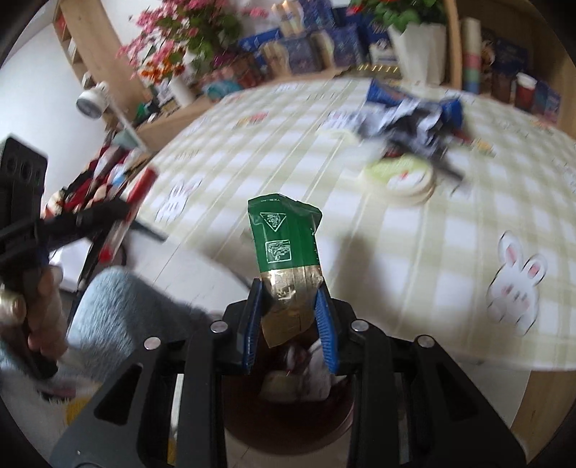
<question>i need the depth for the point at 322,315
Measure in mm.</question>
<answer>95</answer>
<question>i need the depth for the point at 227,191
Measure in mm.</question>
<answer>310</answer>
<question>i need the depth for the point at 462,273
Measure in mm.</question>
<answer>148</answer>
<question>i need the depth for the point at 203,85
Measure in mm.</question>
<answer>734</answer>
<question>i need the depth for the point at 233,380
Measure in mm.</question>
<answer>363</answer>
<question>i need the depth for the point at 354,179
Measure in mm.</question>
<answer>249</answer>
